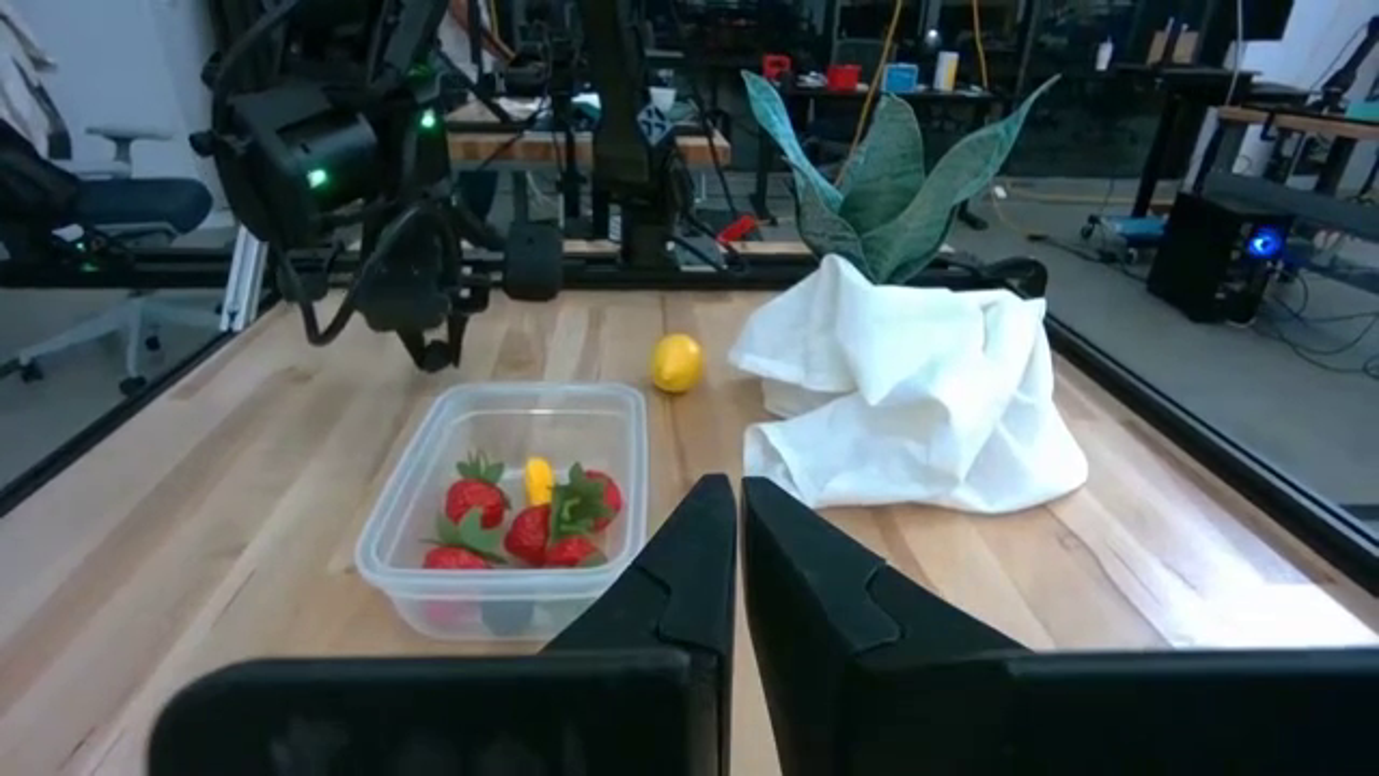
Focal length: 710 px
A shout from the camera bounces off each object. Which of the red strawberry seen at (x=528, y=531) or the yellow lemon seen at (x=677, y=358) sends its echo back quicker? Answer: the red strawberry
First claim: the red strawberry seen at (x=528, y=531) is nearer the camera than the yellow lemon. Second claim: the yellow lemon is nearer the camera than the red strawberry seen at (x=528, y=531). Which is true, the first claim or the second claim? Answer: the first claim
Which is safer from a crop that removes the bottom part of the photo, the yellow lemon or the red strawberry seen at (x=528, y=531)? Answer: the yellow lemon
